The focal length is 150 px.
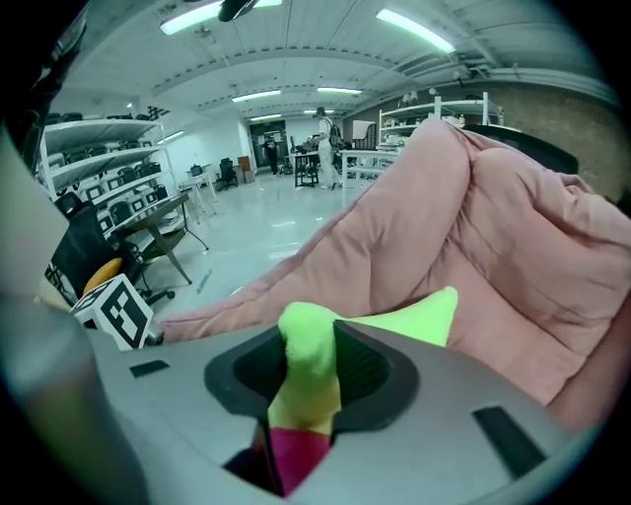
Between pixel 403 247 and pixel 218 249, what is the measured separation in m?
1.803

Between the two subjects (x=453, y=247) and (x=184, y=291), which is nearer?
(x=453, y=247)

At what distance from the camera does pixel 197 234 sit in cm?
189.7

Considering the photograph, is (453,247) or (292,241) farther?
(292,241)

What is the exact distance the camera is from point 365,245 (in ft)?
0.742

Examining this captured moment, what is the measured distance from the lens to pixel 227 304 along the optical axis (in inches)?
8.23

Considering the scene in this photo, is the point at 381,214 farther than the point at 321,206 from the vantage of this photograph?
No

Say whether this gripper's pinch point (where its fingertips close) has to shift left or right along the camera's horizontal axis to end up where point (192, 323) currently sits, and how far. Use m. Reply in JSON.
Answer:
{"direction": "left", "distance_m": 0.186}

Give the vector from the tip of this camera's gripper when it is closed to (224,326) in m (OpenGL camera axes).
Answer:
(-0.130, -0.062, -0.081)

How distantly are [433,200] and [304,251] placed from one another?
22.9 cm

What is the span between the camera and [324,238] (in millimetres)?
248

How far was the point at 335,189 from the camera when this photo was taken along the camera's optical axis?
9.948 feet

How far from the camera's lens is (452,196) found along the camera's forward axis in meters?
0.188

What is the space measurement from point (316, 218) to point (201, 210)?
2.905 metres

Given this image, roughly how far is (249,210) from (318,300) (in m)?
2.591

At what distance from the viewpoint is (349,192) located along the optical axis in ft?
9.120

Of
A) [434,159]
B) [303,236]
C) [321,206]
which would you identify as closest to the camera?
[434,159]

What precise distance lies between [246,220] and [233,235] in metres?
0.429

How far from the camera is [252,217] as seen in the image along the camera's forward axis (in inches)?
84.27

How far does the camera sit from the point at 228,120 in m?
3.756

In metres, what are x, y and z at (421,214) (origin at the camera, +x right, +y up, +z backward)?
(0.163, 0.055, -0.202)

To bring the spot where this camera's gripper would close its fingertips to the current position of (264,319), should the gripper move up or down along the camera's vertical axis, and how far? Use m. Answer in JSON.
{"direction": "down", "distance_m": 0.050}

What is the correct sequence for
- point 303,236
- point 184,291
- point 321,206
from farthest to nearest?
point 321,206
point 303,236
point 184,291

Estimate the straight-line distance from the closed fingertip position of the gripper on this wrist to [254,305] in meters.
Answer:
0.140

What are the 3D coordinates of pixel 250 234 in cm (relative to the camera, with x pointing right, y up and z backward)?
(-79.0, 18.6, -171.2)

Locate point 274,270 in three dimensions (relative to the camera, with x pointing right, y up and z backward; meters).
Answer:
(-0.073, -0.037, -0.253)

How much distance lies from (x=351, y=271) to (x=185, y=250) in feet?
7.239
